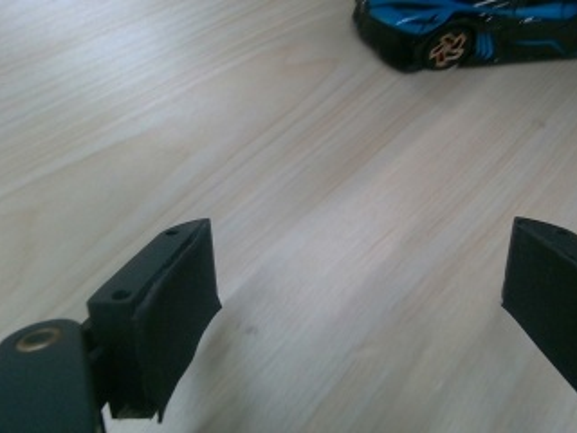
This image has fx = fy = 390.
The 3D distance between pixel (365,264) and pixel (480,190) comes to 5.7 cm.
The 3D distance between pixel (523,251) and pixel (238,248) comes to 8.5 cm.
The 3D distance between pixel (265,325) and pixel (168,381) comes to 5.2 cm.
